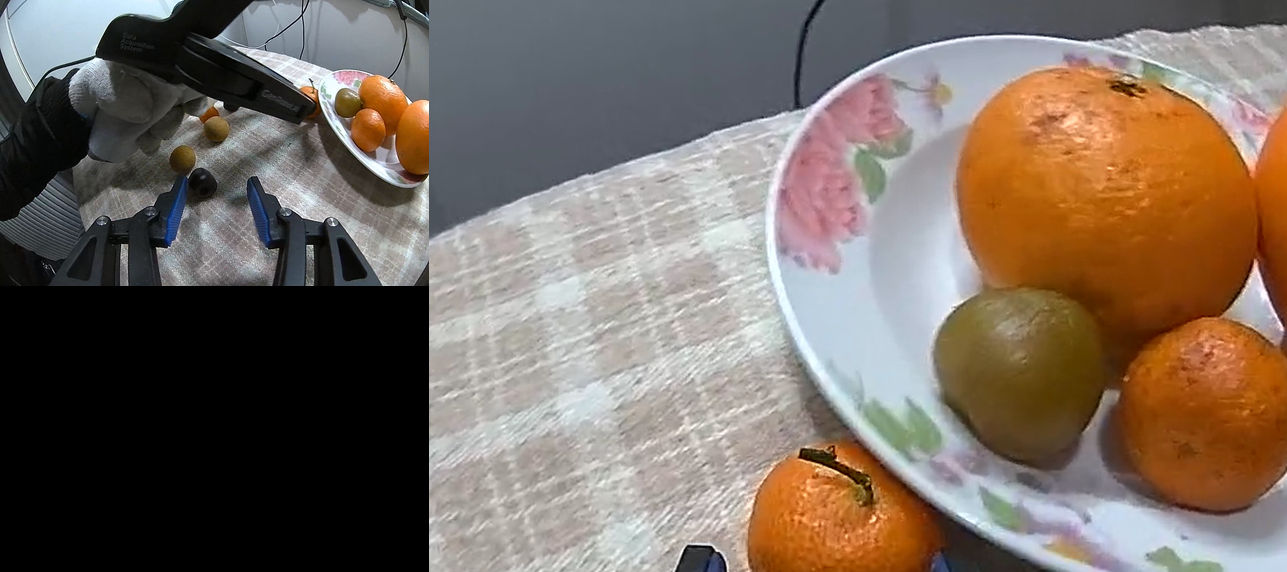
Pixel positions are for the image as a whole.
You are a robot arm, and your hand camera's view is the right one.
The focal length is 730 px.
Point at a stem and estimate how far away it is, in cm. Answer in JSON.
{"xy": [862, 487], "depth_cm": 12.3}
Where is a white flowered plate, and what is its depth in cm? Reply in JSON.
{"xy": [844, 187], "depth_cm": 17.4}
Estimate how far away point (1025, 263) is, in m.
0.145
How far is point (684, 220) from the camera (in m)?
0.204
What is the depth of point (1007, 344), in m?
0.130
